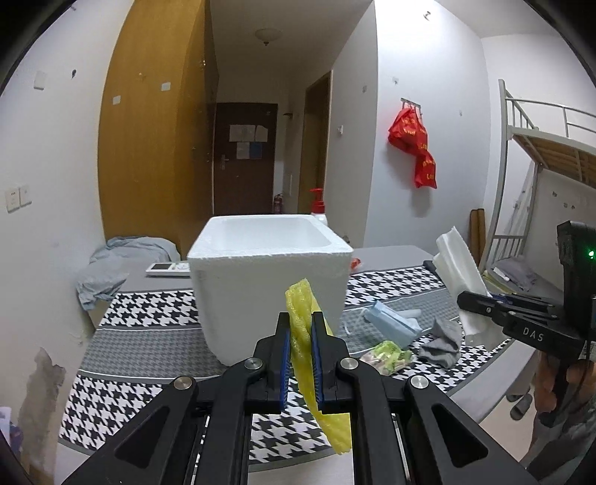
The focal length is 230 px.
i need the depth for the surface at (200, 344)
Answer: 307 millimetres.
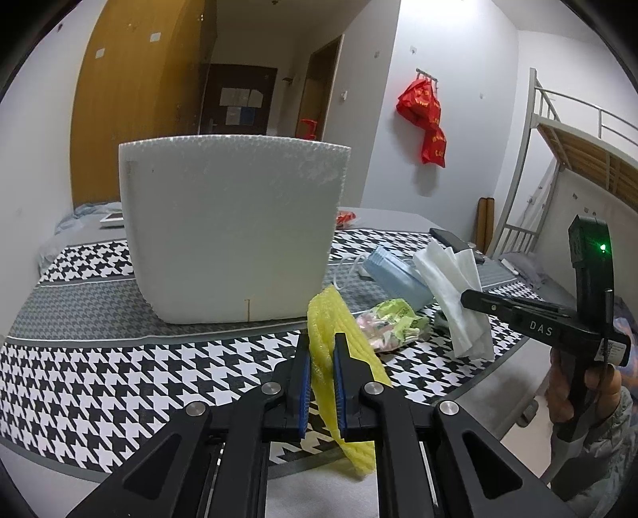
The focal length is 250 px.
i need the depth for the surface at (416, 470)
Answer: 41 millimetres.
